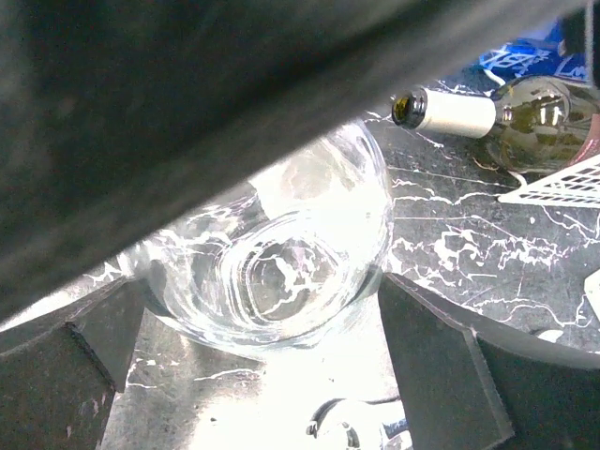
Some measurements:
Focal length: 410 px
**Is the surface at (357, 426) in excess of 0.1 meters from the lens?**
Yep.

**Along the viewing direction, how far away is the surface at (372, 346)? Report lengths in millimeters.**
About 282 millimeters.

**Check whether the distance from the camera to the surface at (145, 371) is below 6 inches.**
Nope.

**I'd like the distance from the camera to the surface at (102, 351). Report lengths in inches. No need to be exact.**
About 4 inches.

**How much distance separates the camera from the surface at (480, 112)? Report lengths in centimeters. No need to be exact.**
About 30 centimeters.

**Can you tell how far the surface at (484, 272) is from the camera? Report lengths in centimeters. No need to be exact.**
About 33 centimeters.

